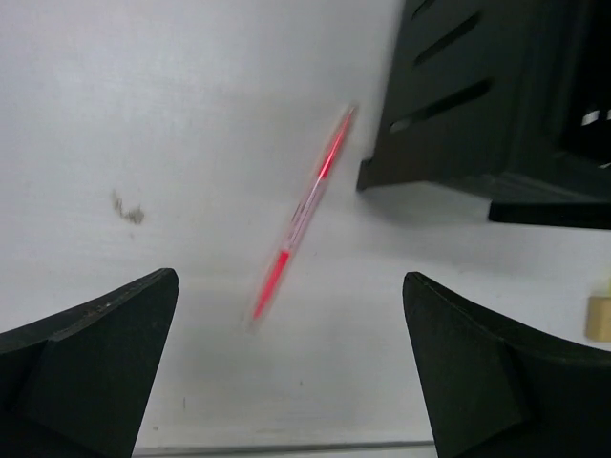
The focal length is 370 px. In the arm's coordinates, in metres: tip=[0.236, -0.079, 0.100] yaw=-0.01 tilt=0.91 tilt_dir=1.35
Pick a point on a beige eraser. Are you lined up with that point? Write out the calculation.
Beige eraser: pixel (599, 305)
Spot straight below the gripper: (258, 261)
Error right in the image ≈ 0.264 m
Error up in the image ≈ -0.038 m
Image right, in the arm's axes = (cos(yaw), sin(yaw)) = (cos(-0.01), sin(-0.01)) = (1.000, -0.010)
Image up, in the arm's axes = (-sin(yaw), cos(yaw)) = (0.010, 1.000)
Move = error right × image right + error up × image up = 0.264 × (1.000, -0.010) + (-0.038) × (0.010, 1.000) = (0.264, -0.041) m
Goal = tip + move = (0.236, -0.079) + (0.264, -0.041) = (0.500, -0.120) m
Length of the move = √(0.264² + (-0.041)²) = 0.267 m
Lined up (within 0.02 m)? 0.267 ≥ 0.02, so no
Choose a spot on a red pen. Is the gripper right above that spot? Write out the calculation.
Red pen: pixel (308, 204)
Spot straight below the gripper: (258, 261)
Error right in the image ≈ 0.033 m
Error up in the image ≈ 0.036 m
Image right, in the arm's axes = (cos(yaw), sin(yaw)) = (cos(-0.01), sin(-0.01)) = (1.000, -0.010)
Image up, in the arm's axes = (-sin(yaw), cos(yaw)) = (0.010, 1.000)
Move = error right × image right + error up × image up = 0.033 × (1.000, -0.010) + 0.036 × (0.010, 1.000) = (0.033, 0.036) m
Goal = tip + move = (0.236, -0.079) + (0.033, 0.036) = (0.269, -0.043) m
Length of the move = √(0.033² + 0.036²) = 0.049 m
Lined up (within 0.02 m)? 0.049 ≥ 0.02, so no
